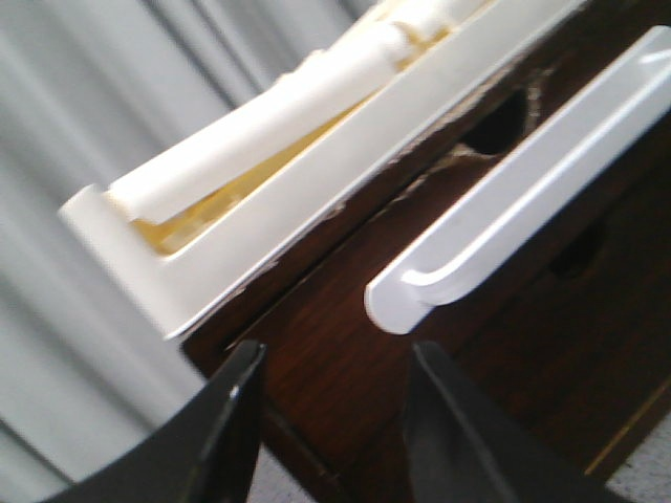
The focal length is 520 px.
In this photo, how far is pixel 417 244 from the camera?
0.231 m

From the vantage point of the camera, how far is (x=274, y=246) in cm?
23.1

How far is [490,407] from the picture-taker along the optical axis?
0.283 feet

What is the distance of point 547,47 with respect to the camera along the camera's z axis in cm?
24.9

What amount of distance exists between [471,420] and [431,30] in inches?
8.16

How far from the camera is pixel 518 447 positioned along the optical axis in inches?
2.92

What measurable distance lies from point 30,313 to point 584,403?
0.678 meters

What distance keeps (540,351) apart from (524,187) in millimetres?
84

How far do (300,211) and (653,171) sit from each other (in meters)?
0.184

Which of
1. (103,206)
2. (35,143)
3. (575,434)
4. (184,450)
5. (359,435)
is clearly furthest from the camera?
(35,143)

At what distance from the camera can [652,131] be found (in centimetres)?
26.5

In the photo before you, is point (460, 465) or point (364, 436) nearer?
point (460, 465)

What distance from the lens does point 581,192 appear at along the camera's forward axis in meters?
0.257

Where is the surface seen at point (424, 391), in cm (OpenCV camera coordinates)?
(1.7, 3.0, 9.7)

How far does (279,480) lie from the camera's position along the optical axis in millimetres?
488

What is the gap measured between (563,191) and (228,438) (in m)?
0.193

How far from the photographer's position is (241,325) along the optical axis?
0.727ft

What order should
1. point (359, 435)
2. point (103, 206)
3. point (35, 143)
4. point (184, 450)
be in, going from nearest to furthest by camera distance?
point (184, 450) → point (103, 206) → point (359, 435) → point (35, 143)

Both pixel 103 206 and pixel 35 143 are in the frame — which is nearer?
pixel 103 206

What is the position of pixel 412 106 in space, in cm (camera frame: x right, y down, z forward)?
(3.6, -5.8, 24.2)

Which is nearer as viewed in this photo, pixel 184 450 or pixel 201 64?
pixel 184 450

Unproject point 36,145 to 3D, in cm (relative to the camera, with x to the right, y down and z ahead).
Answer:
(-39.2, -11.2, 68.3)

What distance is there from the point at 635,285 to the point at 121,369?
2.149 feet
